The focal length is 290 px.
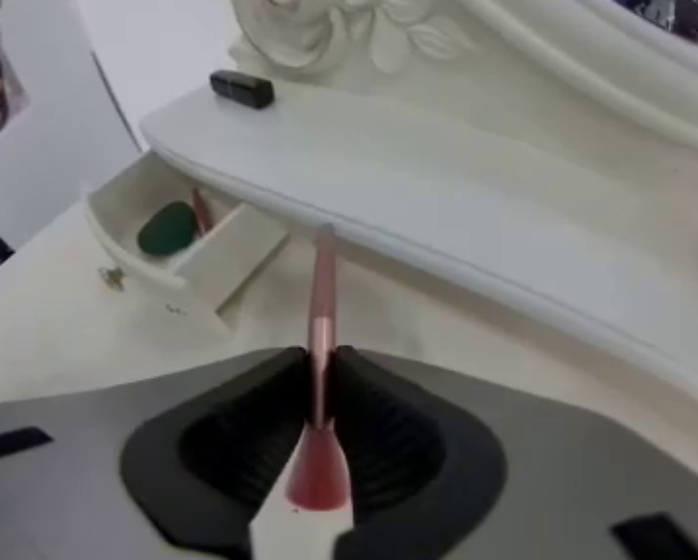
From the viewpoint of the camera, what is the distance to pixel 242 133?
19.2 centimetres

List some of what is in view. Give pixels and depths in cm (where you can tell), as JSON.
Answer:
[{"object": "slim pink makeup stick", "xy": [324, 305]}, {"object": "open drawer", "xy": [129, 258], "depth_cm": 15.2}]

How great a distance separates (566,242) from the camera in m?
0.138

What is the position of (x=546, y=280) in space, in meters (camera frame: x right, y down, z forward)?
(0.092, 0.004, 0.129)

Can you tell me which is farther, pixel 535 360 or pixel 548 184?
pixel 535 360

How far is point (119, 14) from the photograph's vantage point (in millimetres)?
351

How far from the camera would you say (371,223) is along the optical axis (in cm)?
14.6

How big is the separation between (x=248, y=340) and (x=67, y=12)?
3.561 feet

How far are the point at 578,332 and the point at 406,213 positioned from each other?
10.0cm

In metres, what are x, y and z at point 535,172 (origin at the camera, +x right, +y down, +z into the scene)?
(0.122, -0.062, 0.167)

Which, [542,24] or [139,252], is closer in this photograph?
[542,24]

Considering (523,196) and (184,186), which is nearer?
(523,196)

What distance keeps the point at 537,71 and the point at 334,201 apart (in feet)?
0.505

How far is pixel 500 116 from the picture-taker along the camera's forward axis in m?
0.176

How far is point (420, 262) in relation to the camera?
0.143 m

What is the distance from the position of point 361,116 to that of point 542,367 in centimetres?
23.0

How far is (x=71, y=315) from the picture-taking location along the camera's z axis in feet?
0.711

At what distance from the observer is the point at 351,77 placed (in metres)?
0.207
